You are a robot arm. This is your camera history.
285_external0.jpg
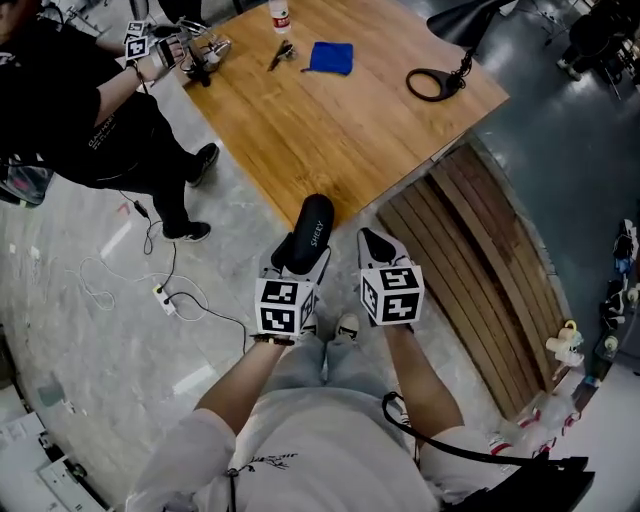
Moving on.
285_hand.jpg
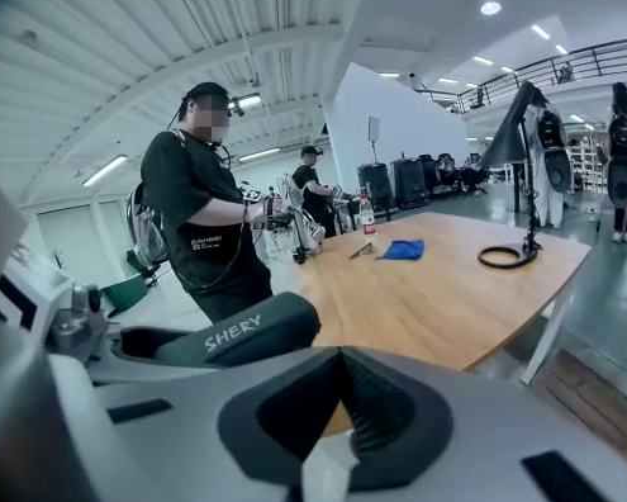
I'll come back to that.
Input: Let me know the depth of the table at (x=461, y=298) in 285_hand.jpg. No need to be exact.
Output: Looks like 36 cm.
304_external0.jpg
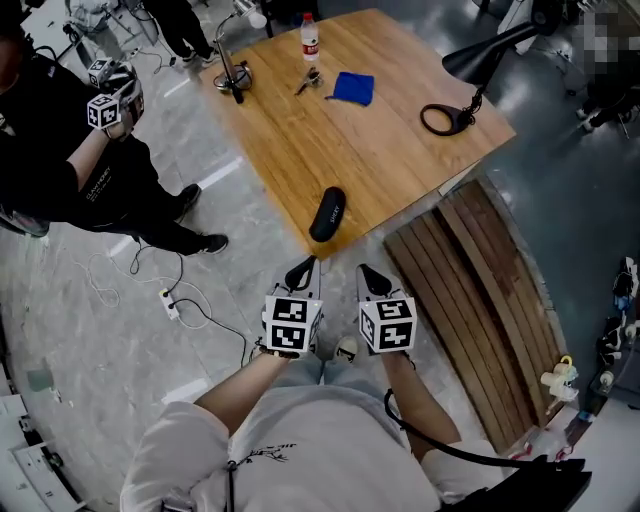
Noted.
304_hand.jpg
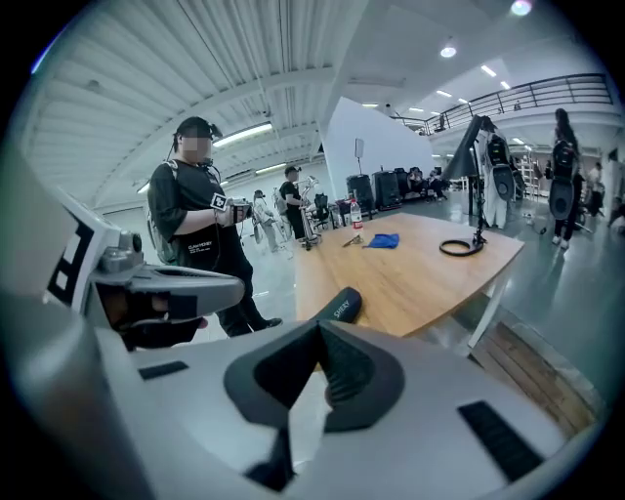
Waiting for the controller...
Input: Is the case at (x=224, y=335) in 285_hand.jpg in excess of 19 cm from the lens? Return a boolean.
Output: false
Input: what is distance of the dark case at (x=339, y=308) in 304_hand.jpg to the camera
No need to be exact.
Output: I'd say 31 cm.
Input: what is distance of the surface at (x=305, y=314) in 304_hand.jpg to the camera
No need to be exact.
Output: The depth is 40 cm.
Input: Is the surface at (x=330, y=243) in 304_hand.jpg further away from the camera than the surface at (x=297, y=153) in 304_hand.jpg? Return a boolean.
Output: false
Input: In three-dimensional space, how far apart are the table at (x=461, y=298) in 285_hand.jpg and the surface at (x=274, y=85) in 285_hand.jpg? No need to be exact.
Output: roughly 372 cm
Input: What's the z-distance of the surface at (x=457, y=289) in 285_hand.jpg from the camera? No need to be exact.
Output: 39 cm or so.
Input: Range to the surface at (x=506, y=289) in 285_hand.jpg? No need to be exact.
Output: That's 31 cm.
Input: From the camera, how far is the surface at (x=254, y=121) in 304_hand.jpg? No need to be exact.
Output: Around 237 cm.
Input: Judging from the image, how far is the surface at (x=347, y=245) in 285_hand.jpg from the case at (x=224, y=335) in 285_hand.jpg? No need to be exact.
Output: I get 85 cm.
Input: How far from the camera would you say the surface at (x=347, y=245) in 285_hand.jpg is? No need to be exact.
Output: I'd estimate 95 cm.
